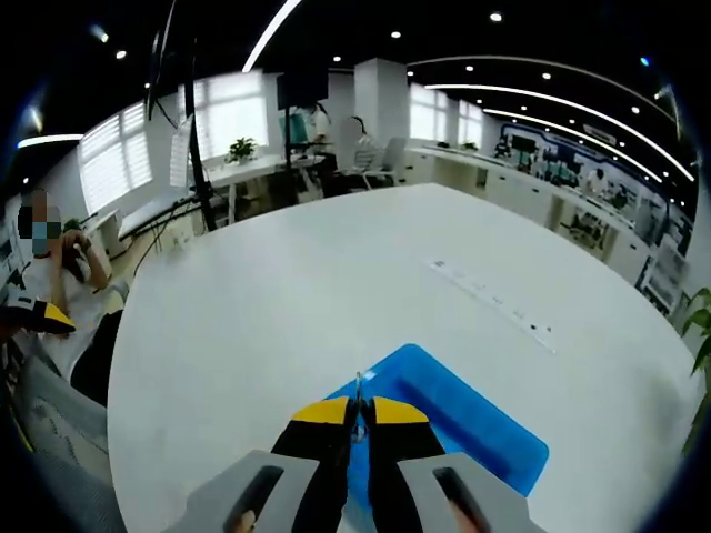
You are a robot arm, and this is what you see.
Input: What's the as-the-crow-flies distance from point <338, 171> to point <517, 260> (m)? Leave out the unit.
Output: 2.10
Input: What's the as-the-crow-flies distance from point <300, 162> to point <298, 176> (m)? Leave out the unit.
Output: 0.23
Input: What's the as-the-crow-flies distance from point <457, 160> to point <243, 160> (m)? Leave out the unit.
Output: 2.66
